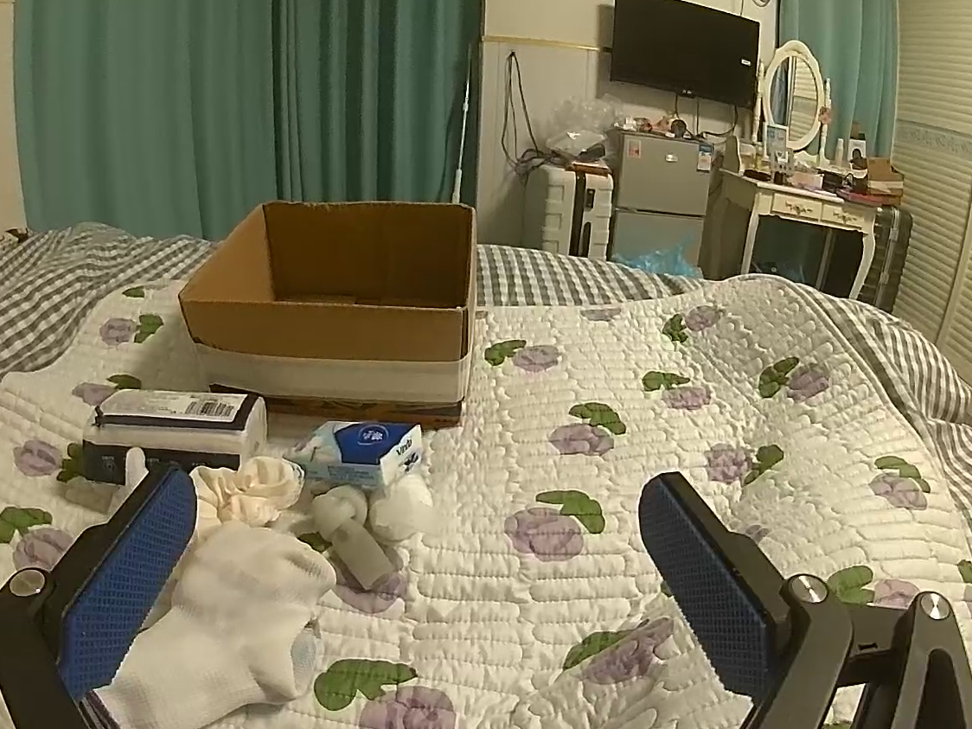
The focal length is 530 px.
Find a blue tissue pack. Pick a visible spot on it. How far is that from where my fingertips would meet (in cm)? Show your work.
Where the fingertips would meet: at (423, 462), depth ~ 12.9 cm
Blue tissue pack: at (365, 456), depth ~ 29.7 cm
Ahead = object depth - fingertip depth = 29.7 - 12.9 = 16.8 cm
Right of the fingertips ~ -3.2 cm
Down from the fingertips ~ 4.3 cm
Distance = sqrt(ahead**2 + right**2 + down**2) = sqrt(16.8**2 + (-3.2)**2 + 4.3**2) = 17.6 cm
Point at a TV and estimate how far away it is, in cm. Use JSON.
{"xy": [677, 46], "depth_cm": 190.0}
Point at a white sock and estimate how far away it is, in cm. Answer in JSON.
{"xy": [235, 639], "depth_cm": 18.0}
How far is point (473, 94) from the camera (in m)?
2.182
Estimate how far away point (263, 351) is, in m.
0.389
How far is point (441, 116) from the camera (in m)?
2.250
